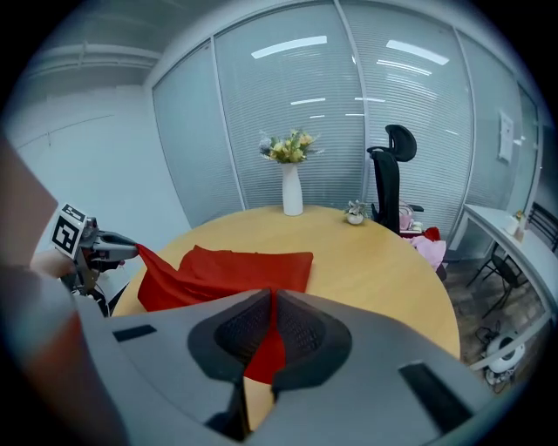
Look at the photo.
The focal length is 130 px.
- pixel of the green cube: no green cube in view
